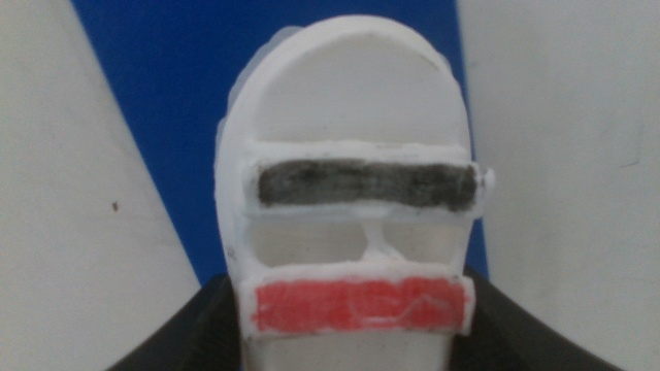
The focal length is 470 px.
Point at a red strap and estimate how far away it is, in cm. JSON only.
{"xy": [355, 307], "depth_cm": 8.6}
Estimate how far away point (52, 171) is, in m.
0.146
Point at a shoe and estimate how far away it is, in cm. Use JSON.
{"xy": [351, 123], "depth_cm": 9.5}
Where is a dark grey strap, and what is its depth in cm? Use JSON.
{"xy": [360, 186], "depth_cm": 8.9}
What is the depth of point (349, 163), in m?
0.088
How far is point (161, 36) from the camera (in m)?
0.134
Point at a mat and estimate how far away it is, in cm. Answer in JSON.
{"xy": [176, 93], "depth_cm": 14.0}
